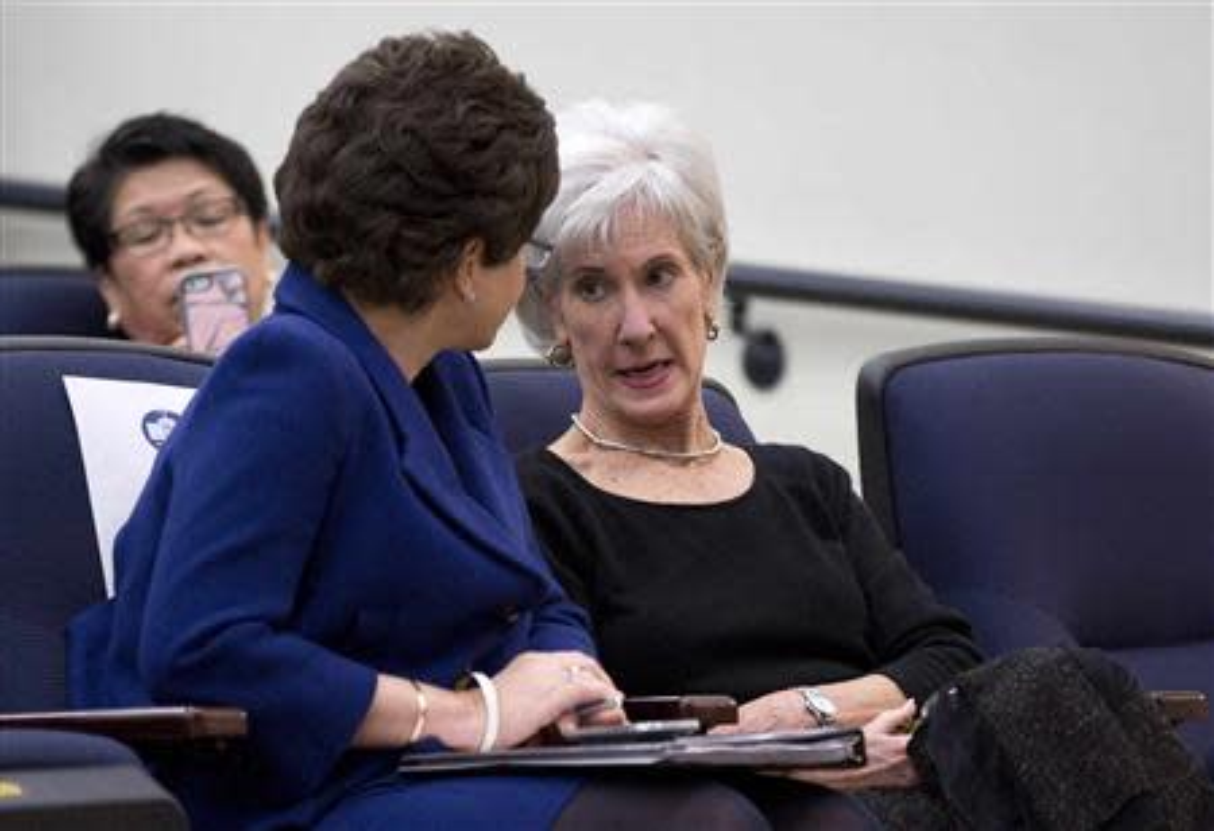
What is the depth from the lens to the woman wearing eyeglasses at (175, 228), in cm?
787.1
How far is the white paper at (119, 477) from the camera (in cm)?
531.7
